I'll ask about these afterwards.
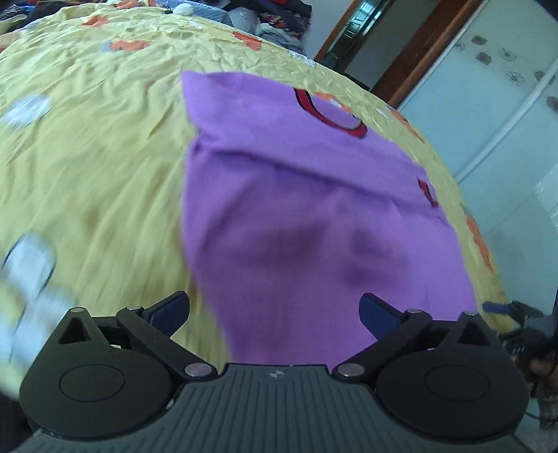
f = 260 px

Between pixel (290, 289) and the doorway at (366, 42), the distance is 4444 mm.
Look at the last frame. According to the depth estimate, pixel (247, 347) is 155 mm from the camera.
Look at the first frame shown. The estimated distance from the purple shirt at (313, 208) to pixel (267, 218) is 57 mm.
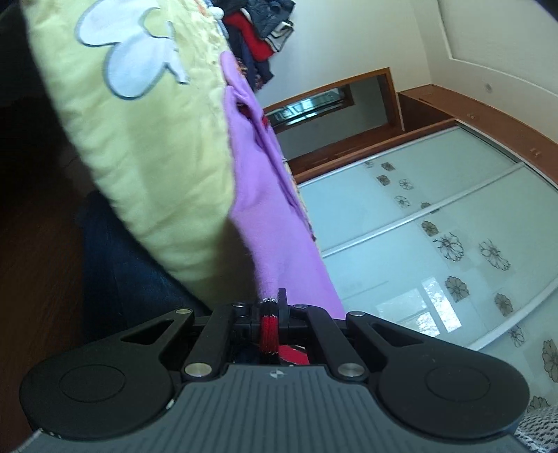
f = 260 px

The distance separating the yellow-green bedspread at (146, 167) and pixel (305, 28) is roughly 2796 mm.
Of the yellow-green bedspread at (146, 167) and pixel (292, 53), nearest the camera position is the yellow-green bedspread at (146, 167).
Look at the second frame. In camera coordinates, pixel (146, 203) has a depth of 154 mm.
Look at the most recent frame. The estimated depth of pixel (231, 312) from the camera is 101 mm.
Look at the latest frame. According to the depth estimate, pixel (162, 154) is 148 mm from the camera.
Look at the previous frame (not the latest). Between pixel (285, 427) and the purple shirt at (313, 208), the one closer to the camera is pixel (285, 427).
